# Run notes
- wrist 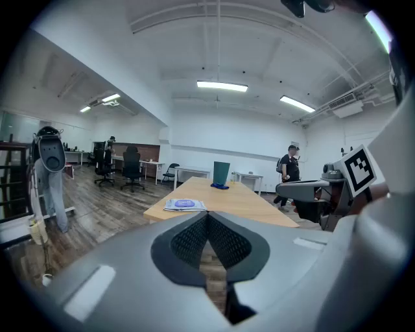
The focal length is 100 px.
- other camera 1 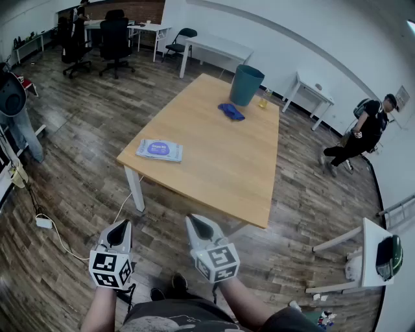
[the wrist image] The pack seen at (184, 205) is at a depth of 0.5 meters.
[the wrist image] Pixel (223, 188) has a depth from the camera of 1.0 meters.
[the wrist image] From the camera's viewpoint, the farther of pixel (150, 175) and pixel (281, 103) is pixel (150, 175).
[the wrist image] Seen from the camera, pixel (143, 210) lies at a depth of 1.5 meters.
